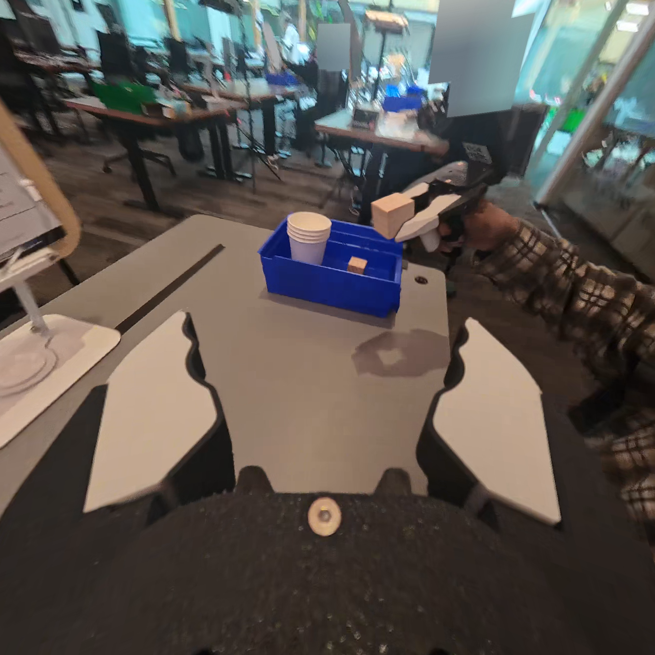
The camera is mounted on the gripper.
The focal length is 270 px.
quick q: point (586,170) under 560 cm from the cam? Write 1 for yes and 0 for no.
1

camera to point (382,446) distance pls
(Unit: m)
about 0.391 m

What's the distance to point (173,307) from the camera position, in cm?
about 54.7 cm

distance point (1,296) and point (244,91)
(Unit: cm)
about 300.2 cm

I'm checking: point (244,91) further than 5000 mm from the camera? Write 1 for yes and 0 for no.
0

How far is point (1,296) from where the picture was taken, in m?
about 0.893 m

